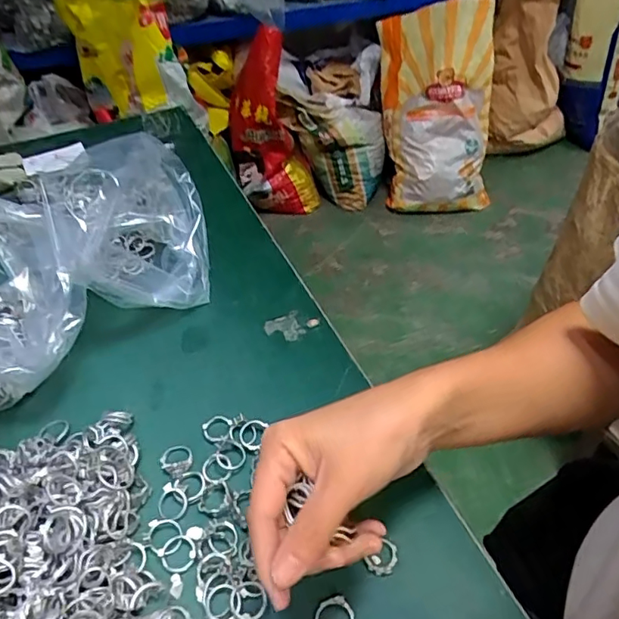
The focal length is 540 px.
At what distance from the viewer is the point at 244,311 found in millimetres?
471

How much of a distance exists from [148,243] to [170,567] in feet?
1.051

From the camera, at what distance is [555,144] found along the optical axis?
2.138 meters

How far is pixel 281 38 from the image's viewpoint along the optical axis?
1.611 meters

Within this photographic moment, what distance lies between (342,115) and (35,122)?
3.062 feet

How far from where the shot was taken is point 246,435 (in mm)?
384

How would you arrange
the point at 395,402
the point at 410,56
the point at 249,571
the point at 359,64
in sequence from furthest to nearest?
the point at 359,64, the point at 410,56, the point at 249,571, the point at 395,402

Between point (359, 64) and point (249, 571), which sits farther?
point (359, 64)

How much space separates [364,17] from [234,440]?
5.865 ft

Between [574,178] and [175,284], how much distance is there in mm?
1957

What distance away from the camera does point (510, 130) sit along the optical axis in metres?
2.013

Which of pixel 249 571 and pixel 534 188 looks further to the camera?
pixel 534 188

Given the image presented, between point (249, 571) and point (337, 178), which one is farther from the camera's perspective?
point (337, 178)

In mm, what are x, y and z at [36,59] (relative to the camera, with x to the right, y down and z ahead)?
(-738, -677, 1452)

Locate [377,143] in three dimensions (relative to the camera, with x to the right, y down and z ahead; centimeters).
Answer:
(23.5, -57.0, 184.2)

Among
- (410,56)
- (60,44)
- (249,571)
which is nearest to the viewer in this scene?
(249,571)

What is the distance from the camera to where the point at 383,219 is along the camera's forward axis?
6.260 ft

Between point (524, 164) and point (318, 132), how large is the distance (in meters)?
0.837

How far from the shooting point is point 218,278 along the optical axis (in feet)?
1.650

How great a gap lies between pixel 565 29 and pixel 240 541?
8.080ft

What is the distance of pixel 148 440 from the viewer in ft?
1.244

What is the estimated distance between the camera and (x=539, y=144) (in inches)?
83.52

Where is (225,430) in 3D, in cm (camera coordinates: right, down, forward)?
(-6.1, 8.8, 38.9)
